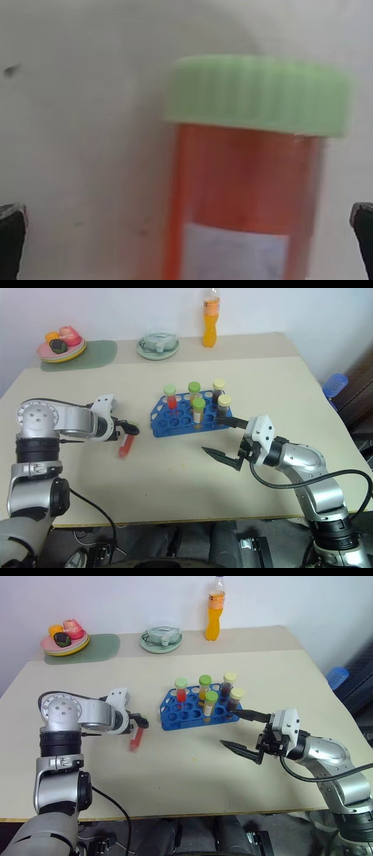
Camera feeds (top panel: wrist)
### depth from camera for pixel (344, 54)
12.1 cm

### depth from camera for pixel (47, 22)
9.8 cm

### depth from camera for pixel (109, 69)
10.2 cm

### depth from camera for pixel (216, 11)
10.9 cm

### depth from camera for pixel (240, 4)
11.1 cm

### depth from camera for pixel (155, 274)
11.0 cm

